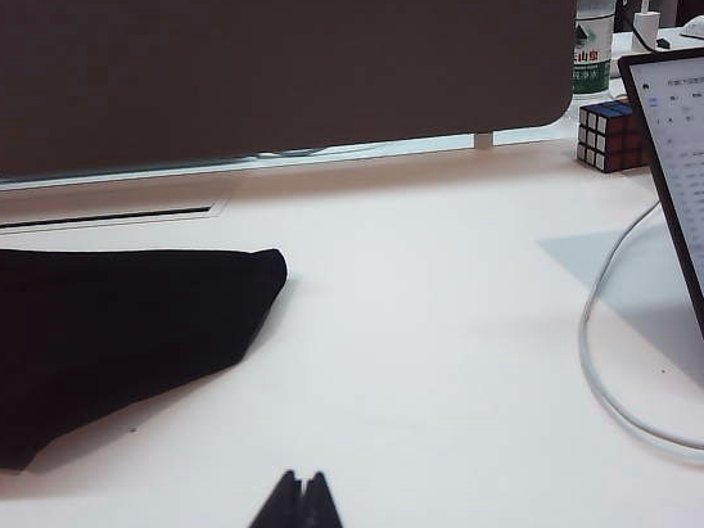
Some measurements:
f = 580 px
### What's the range from the camera to the spot at column 121, row 481, in centimetres?
approximately 31.7 centimeters

### What's the range from the camera to the spot at column 248, row 107, in centimetres?
approximately 70.5 centimeters

### What's the range from the camera to the spot at column 626, row 368, in centimetres?
approximately 34.8 centimeters

### What's the range from the camera to the spot at column 211, row 7, in centimetres?
approximately 64.6 centimeters

### What's the range from the camera to the spot at column 253, row 447, in centimetres?
approximately 32.7 centimeters

### What's the range from the camera to the spot at column 667, row 261, in centimetres?
approximately 45.2 centimeters

